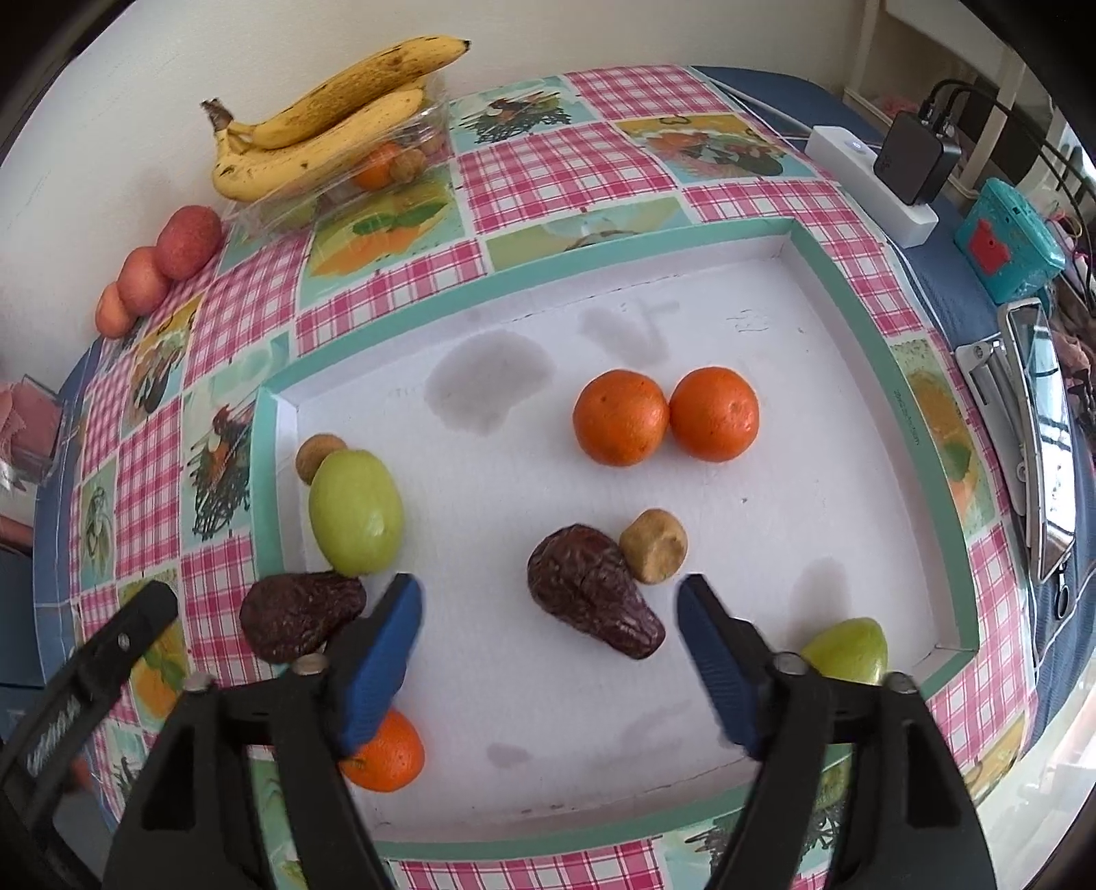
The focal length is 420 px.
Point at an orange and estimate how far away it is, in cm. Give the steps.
Location: (622, 412)
Edge pixels: (604, 464), (635, 373)
Size in pixels = sqrt((635 - 604)^2 + (464 - 373)^2) = 96 px
Real size ≈ 3.4 cm
Depth = focal length * real size / size in pixels = 420 * 3.4 / 96 = 14.9 cm
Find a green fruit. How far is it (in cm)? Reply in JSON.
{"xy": [355, 508], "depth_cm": 14.1}
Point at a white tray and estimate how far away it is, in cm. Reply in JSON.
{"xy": [557, 743], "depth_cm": 14.0}
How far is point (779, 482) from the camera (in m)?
0.154
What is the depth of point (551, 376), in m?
0.180
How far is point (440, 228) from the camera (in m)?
0.212
